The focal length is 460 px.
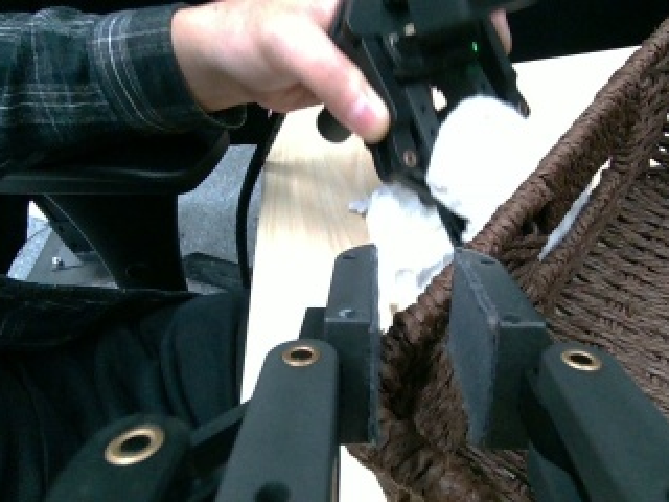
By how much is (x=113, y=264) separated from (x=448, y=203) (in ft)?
1.15

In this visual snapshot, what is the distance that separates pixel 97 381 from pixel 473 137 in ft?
0.91

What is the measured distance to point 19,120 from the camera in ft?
0.96

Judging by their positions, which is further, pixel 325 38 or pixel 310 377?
pixel 325 38

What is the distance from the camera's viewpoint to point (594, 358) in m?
0.07

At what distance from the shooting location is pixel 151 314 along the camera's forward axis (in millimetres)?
356

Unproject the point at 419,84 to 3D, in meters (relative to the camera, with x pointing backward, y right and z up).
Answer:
(-0.186, 0.035, 0.069)

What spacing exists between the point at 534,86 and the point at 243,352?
32.4 cm

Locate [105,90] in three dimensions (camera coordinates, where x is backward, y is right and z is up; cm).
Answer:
(-27.5, -13.3, 9.4)

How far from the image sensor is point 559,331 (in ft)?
0.71

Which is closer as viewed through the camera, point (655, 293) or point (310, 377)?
point (310, 377)

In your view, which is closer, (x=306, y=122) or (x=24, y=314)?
(x=24, y=314)

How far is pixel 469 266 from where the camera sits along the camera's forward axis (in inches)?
3.59

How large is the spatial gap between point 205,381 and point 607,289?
0.26 metres

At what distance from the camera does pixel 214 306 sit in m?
0.36

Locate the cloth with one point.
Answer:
[475,147]

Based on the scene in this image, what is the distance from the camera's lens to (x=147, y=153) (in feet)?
1.08

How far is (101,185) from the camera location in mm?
331
